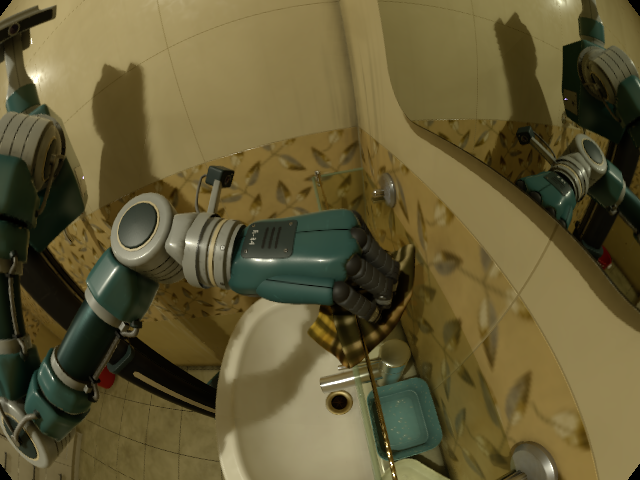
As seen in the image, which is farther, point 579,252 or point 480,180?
point 480,180

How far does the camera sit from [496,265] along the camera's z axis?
0.151 meters

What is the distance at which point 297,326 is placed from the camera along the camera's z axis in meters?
0.610

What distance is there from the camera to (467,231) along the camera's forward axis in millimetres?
188

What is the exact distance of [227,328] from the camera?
96.0cm

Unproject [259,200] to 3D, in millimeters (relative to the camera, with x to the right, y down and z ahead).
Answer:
(-156, -102, 588)

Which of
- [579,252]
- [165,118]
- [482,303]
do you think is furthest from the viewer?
[165,118]

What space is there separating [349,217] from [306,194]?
44.0cm

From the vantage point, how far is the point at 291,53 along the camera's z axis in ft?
1.226

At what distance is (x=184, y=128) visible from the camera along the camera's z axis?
1.435 feet

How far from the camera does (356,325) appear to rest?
211 mm

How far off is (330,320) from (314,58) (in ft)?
1.590

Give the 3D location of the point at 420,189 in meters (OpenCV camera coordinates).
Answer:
(0.126, -0.063, 0.272)

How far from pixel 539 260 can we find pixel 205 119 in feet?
1.932

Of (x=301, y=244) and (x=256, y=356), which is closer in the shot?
(x=301, y=244)

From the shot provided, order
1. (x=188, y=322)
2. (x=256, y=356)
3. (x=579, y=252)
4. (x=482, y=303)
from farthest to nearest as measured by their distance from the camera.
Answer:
(x=188, y=322) → (x=256, y=356) → (x=482, y=303) → (x=579, y=252)

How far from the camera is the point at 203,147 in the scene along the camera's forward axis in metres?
0.476

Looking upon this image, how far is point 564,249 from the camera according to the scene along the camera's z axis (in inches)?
3.17

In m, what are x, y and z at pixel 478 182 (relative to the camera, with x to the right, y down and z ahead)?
(0.128, -0.046, 0.156)

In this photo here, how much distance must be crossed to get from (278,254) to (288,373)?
531 millimetres

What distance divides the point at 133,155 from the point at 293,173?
43.3 centimetres

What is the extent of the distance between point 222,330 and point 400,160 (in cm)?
101.8

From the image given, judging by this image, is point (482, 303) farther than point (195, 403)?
No
